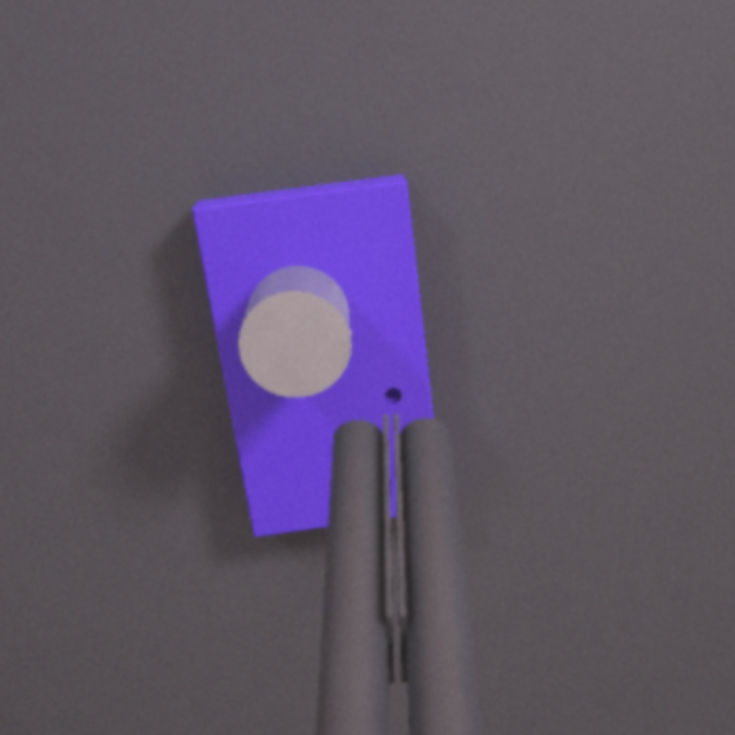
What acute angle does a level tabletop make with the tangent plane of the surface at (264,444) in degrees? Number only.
0
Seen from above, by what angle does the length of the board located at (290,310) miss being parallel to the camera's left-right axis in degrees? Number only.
83
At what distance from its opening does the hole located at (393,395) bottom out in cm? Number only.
0.4
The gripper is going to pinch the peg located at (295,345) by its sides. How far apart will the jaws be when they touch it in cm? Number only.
2.9
